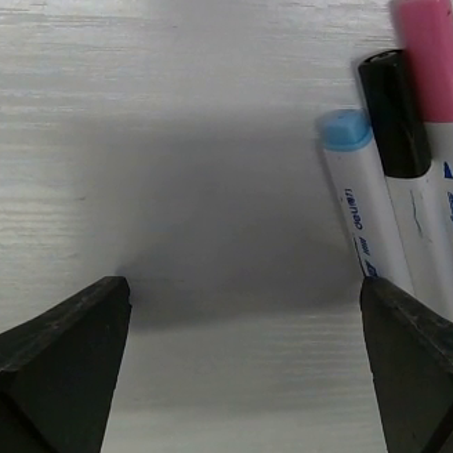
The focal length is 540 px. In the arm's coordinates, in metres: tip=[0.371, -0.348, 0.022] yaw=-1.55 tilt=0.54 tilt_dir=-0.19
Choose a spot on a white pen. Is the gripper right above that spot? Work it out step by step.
White pen: pixel (386, 79)
Going straight down, the gripper lands at: (242, 281)
Offset right in the image ≈ 0.034 m
Offset up in the image ≈ 0.055 m
Image right, in the arm's axes = (cos(yaw), sin(yaw)) = (cos(-1.55), sin(-1.55)) = (0.021, -1.000)
Image up, in the arm's axes = (-sin(yaw), cos(yaw)) = (1.000, 0.021)
Move = offset right * image right + offset up * image up = 0.034 * (0.021, -1.000) + 0.055 * (1.000, 0.021) = (0.056, -0.033) m
New position = tip + move = (0.371, -0.348) + (0.056, -0.033) = (0.427, -0.381) m
Length of the move = sqrt(0.056^2 + (-0.033)^2) = 0.065 m
Lined up (within 0.02 m)? 0.065 >= 0.02, so no
